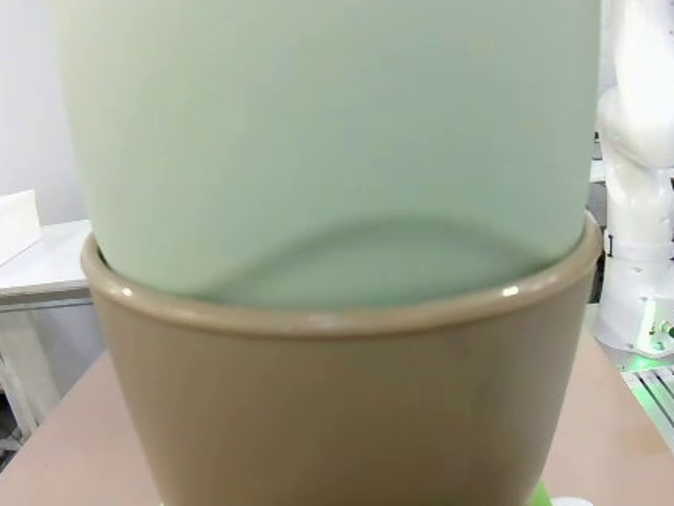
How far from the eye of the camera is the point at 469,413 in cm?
6.4

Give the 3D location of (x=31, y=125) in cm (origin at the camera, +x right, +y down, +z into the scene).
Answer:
(-113.3, -49.8, 187.2)

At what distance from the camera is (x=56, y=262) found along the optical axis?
1.180 m

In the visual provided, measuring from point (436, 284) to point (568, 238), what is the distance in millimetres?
20

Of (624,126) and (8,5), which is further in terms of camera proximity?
(8,5)

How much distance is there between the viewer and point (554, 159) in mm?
61

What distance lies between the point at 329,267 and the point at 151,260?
2.1 centimetres

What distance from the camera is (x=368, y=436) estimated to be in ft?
0.204

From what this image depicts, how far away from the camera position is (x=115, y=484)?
428 mm

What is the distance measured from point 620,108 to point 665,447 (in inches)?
19.26

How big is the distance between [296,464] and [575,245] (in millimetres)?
45

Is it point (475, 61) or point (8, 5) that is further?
point (8, 5)

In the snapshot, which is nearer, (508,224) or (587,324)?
(508,224)

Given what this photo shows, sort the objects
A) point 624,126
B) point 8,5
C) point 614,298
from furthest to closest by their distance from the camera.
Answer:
point 8,5 → point 614,298 → point 624,126

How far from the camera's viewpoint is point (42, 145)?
1.950 metres

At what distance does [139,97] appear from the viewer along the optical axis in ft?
0.177

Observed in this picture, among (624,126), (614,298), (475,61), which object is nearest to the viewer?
(475,61)

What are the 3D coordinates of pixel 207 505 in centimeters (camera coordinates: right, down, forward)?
(-1.8, 3.6, 7.3)

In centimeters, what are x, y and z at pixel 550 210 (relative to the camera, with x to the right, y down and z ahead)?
(2.5, -0.5, 6.3)

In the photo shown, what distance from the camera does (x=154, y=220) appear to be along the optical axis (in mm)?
59

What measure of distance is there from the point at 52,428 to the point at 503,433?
1.865ft

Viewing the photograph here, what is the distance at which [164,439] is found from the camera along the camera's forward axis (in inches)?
2.82

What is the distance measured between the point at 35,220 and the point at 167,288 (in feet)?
5.102
